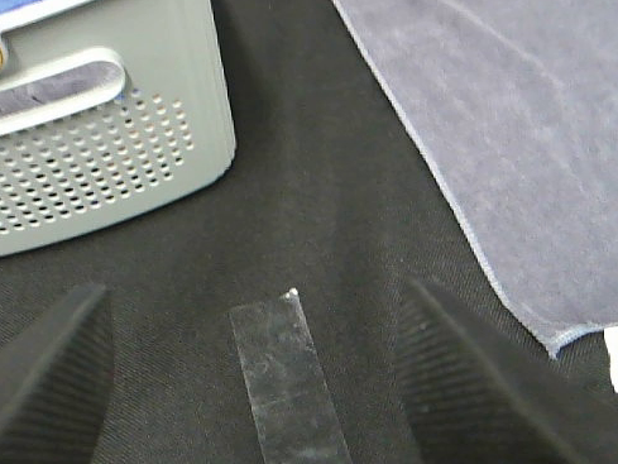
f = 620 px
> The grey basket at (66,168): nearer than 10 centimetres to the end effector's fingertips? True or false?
false
